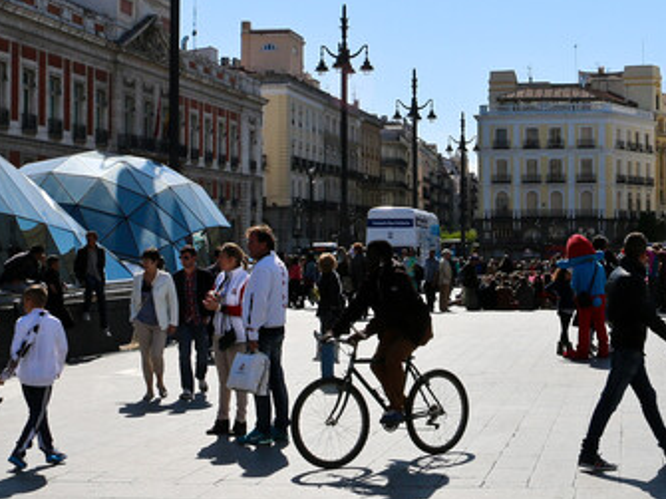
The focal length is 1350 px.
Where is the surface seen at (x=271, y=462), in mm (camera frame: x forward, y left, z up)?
(9783, 444, -1530)

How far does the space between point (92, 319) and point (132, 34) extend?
4658 centimetres

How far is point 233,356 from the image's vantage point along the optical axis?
1103 cm

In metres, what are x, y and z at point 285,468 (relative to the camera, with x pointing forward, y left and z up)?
(9.49, 0.33, -1.53)

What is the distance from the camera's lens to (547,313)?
108 feet

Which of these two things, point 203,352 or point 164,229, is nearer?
point 203,352

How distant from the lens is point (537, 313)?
1296 inches

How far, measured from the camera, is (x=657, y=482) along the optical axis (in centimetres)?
862

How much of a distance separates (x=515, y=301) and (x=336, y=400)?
25920 millimetres

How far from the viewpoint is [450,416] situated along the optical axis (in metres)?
10.0

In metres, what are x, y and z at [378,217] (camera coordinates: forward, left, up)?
(47.26, -1.60, 1.13)

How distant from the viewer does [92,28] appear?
6124cm

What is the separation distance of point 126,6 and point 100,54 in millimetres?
5137

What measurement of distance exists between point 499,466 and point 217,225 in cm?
2660

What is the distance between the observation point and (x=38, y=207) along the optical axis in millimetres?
23156

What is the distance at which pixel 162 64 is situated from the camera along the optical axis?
68.6 m

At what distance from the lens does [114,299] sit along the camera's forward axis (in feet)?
69.6

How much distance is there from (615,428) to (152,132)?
57596mm

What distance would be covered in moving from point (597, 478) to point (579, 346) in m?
9.94
